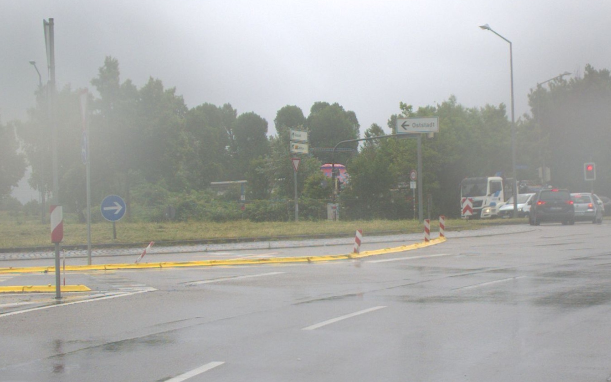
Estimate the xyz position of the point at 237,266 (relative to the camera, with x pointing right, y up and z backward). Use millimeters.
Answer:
(-1213, -1344, -27914)

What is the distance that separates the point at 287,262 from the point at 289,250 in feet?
11.9

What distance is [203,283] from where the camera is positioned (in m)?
23.3

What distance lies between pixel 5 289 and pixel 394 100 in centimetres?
2505

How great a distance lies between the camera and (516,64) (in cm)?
4524

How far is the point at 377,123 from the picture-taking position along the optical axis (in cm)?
4610

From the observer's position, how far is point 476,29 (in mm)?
45308

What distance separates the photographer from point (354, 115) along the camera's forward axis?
45.7m

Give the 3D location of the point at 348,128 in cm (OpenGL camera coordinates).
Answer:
(129, 184, -4617)

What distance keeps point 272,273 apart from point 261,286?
2105 millimetres

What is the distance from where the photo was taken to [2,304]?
20.8m

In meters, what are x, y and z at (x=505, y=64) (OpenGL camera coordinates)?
(5.81, 3.63, -45.22)

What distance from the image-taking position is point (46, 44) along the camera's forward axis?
823 inches

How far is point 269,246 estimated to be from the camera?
33.9m

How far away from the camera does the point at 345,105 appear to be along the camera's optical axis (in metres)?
45.7
